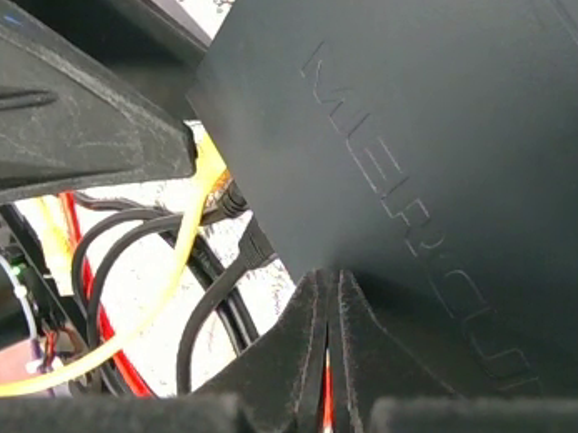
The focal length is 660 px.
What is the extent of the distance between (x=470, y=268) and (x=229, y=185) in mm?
123

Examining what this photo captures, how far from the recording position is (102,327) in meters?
0.379

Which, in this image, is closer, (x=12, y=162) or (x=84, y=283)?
(x=12, y=162)

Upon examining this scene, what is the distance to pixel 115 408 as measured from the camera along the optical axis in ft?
0.114

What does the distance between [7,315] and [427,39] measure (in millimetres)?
402

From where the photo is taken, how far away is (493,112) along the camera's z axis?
10.1 centimetres

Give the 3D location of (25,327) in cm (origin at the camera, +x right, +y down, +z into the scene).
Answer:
(-17.5, 7.4, 45.1)

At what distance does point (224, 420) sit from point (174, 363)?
29.7cm

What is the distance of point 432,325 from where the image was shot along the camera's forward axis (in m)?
0.129

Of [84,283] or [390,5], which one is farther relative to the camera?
[84,283]

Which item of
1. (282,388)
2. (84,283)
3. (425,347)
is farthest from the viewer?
(84,283)

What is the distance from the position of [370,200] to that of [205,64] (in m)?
0.063

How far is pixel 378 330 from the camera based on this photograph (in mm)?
104

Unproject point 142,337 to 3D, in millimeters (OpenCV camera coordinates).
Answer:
(-75, 62, 347)

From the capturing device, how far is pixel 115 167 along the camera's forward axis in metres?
0.161

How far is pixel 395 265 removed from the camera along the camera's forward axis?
0.132 m

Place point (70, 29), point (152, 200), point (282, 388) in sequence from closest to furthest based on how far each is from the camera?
point (282, 388) < point (70, 29) < point (152, 200)

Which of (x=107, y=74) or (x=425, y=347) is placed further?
(x=107, y=74)

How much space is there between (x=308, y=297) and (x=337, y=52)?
4.7 centimetres

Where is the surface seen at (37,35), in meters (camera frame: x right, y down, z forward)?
(-0.057, -0.041, 0.151)

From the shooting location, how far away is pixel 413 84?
112mm

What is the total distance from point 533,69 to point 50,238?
0.346 metres

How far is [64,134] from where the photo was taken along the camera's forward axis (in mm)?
160
